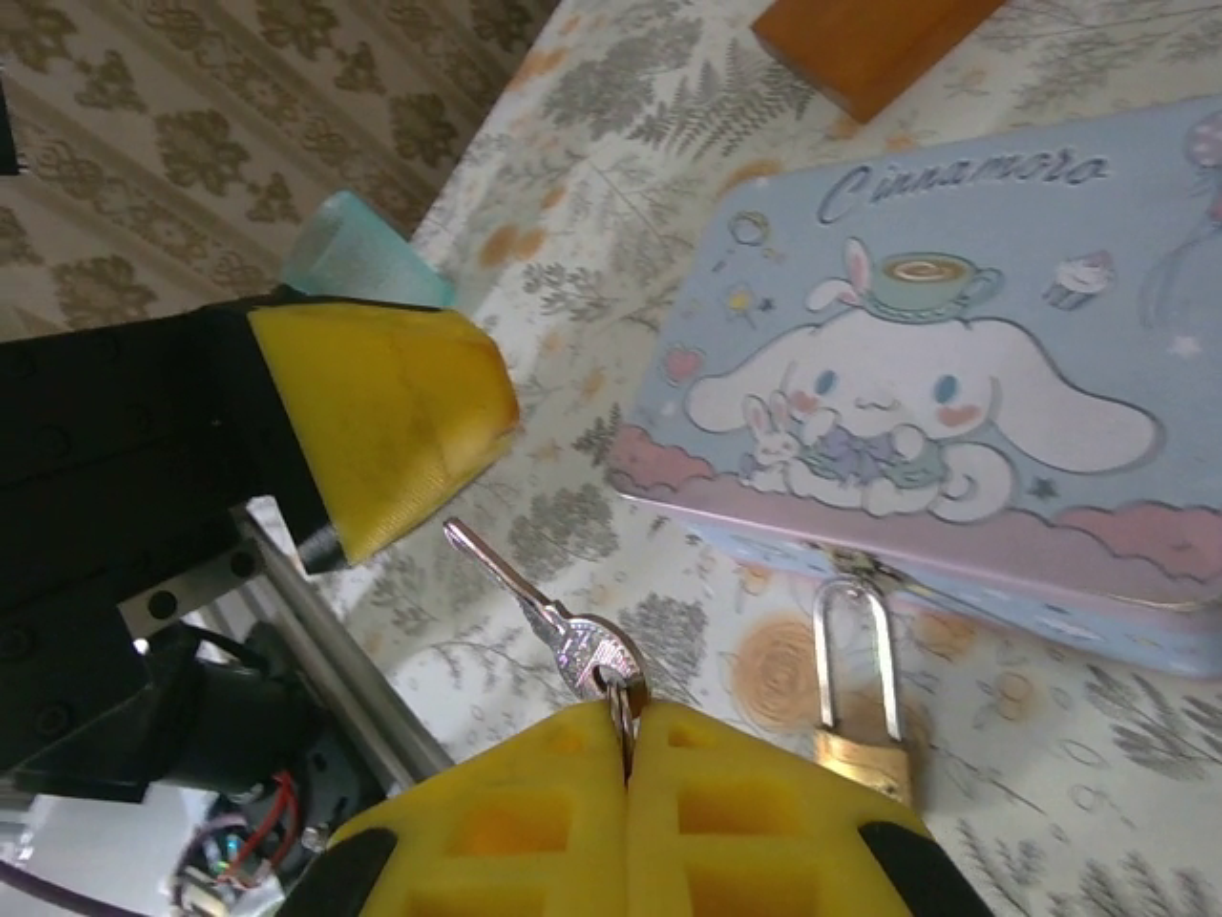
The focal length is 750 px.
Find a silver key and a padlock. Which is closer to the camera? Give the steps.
Silver key: pixel (600, 648), depth ≈ 9.7 cm
Padlock: pixel (881, 768), depth ≈ 21.1 cm
Comparison: 9.7 < 21.1
Closer to the camera: silver key
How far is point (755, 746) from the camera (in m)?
0.078
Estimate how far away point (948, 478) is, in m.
0.179
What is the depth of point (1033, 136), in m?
0.203
